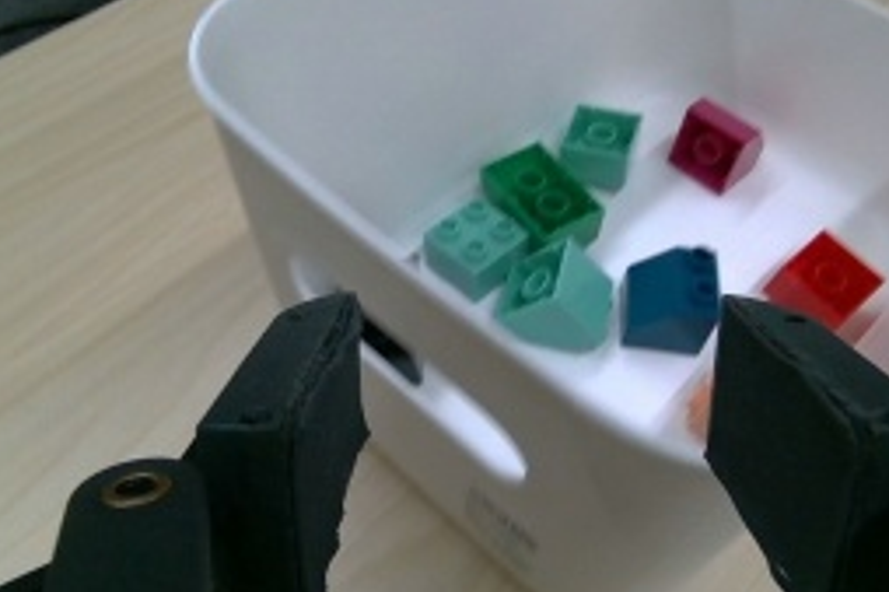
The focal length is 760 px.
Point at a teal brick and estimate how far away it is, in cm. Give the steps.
Pixel: (533, 190)
Edge pixels: (501, 159), (586, 243)
Span in the image = sqrt((586 - 501)^2 + (243 - 159)^2) = 120 px
Real span: about 5.1 cm
Distance = focal length * real span / span in the image = 760 * 5.1 / 120 = 32.3 cm
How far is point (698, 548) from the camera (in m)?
0.17
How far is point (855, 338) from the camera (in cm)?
30.1
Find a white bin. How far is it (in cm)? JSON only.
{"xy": [407, 54], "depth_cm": 25.7}
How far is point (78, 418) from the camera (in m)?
0.28
